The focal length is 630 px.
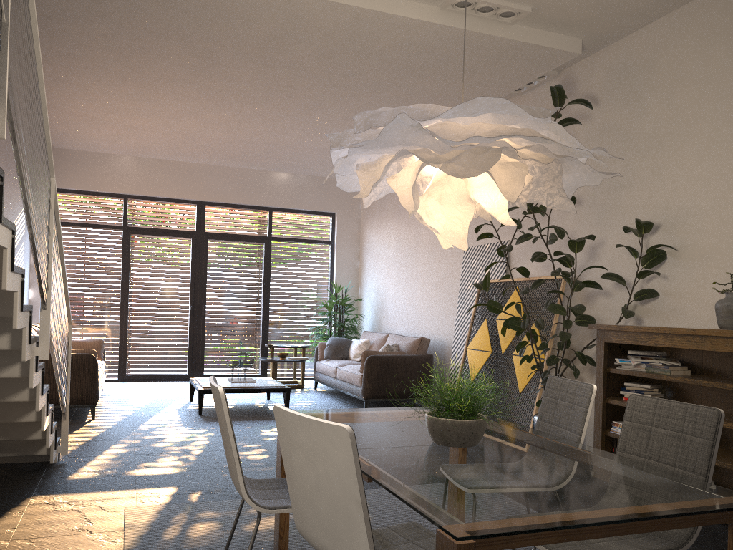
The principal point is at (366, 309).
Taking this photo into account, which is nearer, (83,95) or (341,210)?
(83,95)

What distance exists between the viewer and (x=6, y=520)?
11.4 feet

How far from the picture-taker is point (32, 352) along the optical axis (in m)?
3.35

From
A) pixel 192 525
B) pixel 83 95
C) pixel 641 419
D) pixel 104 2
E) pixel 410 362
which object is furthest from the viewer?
pixel 410 362

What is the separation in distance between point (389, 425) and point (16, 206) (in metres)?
7.13

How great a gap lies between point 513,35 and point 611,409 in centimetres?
305

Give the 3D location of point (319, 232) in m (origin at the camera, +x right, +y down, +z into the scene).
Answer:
(-0.82, -1.35, 11.04)

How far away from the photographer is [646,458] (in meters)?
2.39

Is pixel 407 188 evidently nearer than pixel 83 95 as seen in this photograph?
Yes

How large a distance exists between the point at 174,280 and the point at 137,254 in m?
0.69

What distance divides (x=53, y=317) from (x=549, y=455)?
2.94 metres

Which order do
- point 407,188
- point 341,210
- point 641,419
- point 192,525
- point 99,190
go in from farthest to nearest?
point 341,210 → point 99,190 → point 192,525 → point 641,419 → point 407,188

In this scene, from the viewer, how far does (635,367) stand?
15.0 ft

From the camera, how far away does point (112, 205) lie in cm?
986

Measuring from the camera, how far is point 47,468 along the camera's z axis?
181 inches

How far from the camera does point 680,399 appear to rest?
180 inches

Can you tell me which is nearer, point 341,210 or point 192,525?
point 192,525

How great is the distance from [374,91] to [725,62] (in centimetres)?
316

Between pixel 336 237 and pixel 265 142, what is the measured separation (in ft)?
9.24

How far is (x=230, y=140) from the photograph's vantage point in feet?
27.5

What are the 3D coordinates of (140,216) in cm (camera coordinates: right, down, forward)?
(-357, -147, 1001)

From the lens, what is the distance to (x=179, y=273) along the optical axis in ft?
33.5

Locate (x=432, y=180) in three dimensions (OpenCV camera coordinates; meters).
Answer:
(0.25, -0.49, 2.38)
